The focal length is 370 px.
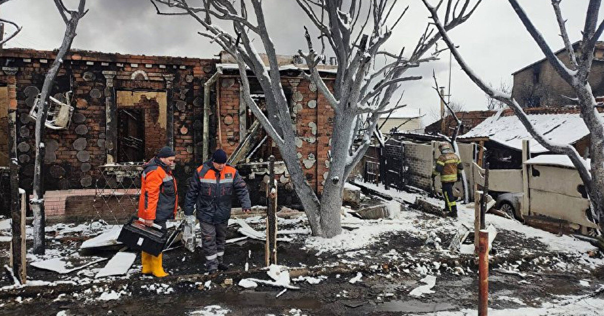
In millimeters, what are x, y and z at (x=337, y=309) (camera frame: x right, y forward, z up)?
(437, 4613, -1886)

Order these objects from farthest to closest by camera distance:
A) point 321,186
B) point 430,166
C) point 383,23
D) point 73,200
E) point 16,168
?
point 430,166 → point 321,186 → point 73,200 → point 383,23 → point 16,168

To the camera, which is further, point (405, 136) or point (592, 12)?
point (405, 136)

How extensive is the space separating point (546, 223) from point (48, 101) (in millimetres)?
10111

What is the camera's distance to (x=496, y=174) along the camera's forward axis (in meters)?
10.9

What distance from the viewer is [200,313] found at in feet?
14.5

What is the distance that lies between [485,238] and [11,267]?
598 centimetres

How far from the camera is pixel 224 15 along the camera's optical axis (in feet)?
21.5

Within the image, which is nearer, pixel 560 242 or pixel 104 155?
pixel 560 242

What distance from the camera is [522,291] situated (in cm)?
519

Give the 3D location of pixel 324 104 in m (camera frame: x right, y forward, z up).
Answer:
(0.60, 9.91, 1.44)

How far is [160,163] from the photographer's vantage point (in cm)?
567

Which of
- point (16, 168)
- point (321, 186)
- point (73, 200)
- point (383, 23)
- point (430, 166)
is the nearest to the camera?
point (16, 168)

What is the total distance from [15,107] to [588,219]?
41.2 feet

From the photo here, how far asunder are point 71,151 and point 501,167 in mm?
12889

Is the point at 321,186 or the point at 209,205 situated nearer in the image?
the point at 209,205

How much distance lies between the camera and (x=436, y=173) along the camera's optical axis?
34.3 ft

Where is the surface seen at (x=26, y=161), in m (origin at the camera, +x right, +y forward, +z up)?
(-6.57, 8.82, -0.08)

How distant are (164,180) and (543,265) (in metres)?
6.26

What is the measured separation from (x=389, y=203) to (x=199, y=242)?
5.36 meters

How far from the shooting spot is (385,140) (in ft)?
63.7

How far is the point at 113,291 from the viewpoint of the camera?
4879 mm

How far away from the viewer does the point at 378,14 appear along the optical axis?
679 centimetres
